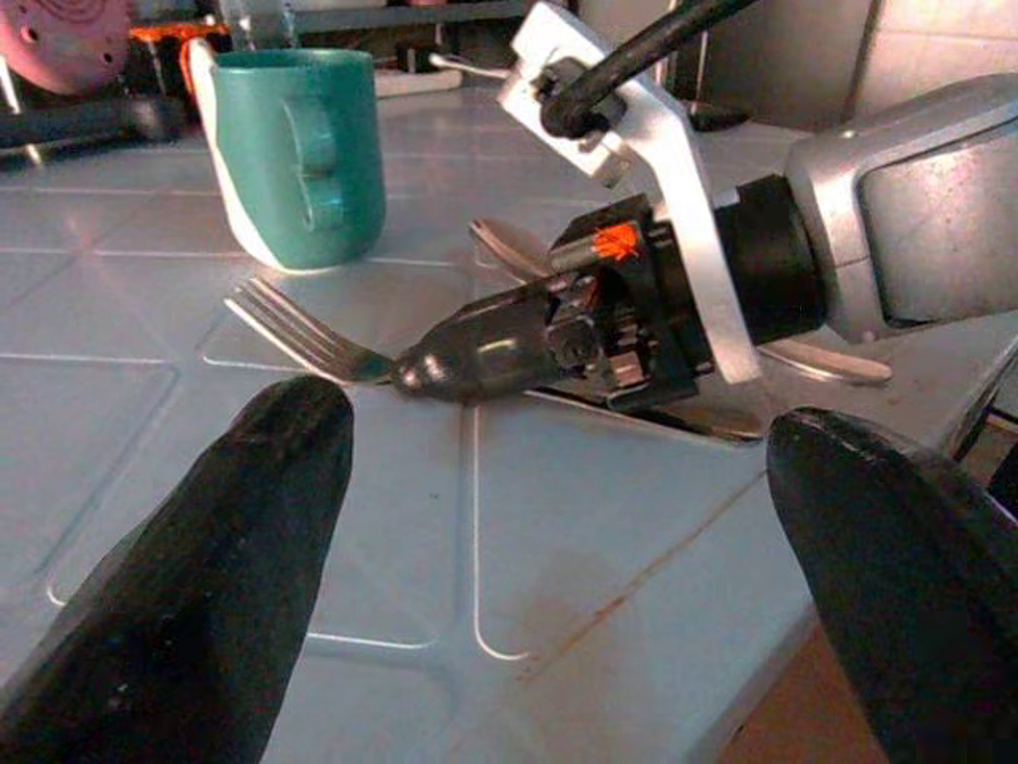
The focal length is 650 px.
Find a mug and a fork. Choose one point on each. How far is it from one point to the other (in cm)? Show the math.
Mug: at (288, 115), depth ≈ 25.8 cm
Fork: at (323, 350), depth ≈ 25.1 cm
Gap across the image ≈ 9.7 cm
Depth gap = 25.8 - 25.1 = 0.7 cm
Total distance = √(gap across the image² + depth gap²) = √(9.7² + 0.7²) = 9.7 cm
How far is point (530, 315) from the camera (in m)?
0.20
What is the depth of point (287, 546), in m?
0.07
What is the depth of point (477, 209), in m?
0.39
